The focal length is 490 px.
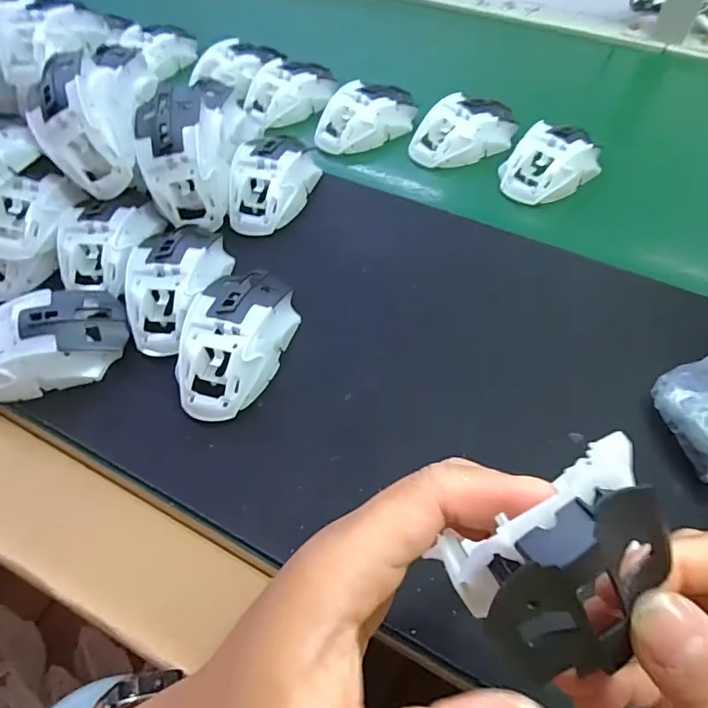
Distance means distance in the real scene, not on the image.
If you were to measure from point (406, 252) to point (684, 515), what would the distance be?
0.843 ft

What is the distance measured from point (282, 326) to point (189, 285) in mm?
73

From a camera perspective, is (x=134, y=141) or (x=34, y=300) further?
(x=134, y=141)

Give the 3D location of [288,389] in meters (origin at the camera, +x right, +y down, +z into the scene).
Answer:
(-0.045, 0.024, 0.337)

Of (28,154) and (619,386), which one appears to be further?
(28,154)

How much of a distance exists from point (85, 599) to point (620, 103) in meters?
0.81

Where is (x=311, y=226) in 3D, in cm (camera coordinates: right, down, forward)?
(-3.6, -10.7, 41.5)

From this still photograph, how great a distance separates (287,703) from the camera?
0.377 feet

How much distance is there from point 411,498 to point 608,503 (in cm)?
4.7

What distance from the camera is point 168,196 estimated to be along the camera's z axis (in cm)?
39.3

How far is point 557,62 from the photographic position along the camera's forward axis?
0.70 m

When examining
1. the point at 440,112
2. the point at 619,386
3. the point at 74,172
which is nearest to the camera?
the point at 619,386

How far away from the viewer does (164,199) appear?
0.39 meters

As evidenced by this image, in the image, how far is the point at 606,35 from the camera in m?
0.63

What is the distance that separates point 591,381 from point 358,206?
23.3 centimetres

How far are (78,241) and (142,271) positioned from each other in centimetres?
6.9

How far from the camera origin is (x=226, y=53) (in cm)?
54.1

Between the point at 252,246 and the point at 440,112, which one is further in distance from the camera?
the point at 440,112

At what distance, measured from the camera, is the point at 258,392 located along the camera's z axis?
327mm

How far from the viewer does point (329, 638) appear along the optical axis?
12.2 cm

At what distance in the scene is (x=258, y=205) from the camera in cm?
41.9

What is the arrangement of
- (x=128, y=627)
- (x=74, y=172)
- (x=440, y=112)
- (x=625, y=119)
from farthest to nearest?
1. (x=625, y=119)
2. (x=440, y=112)
3. (x=74, y=172)
4. (x=128, y=627)

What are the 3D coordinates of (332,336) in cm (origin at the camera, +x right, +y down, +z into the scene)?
(-1.5, -1.3, 36.1)
